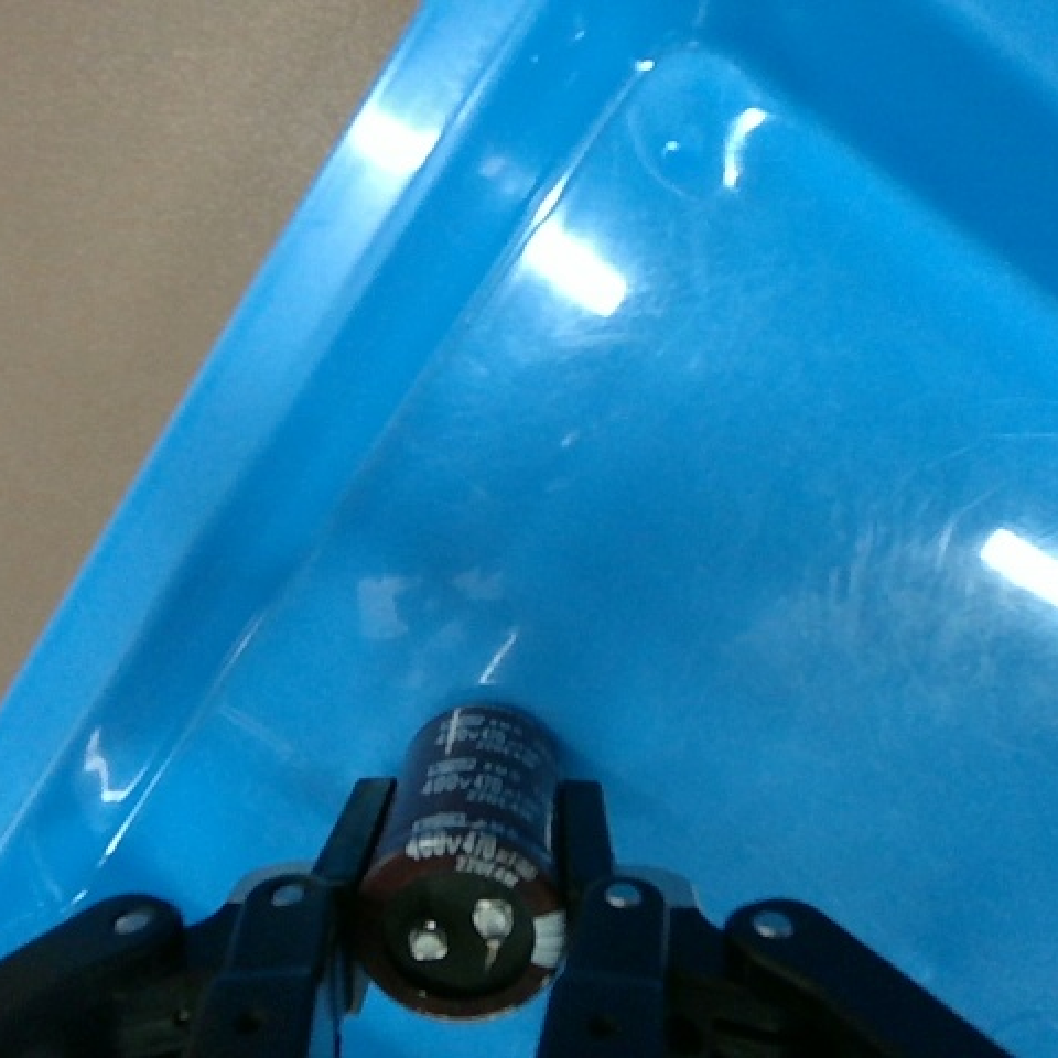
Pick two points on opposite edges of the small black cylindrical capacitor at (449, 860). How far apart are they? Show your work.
True size ≈ 2.5 cm
Edges: (373, 860), (554, 860)
Apparent size = 554 - 373 = 181 px
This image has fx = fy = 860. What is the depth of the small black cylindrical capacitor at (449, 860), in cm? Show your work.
Distance from the camera = focal length × true size / apparent size = 860 × 2.5 / 181 = 11.9 cm
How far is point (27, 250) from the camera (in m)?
0.154
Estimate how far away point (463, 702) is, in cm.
16.3
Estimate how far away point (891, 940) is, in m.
0.166
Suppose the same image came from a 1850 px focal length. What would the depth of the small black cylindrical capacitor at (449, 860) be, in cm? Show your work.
Distance from the camera = focal length × true size / apparent size = 1850 × 2.5 / 181 = 25.6 cm
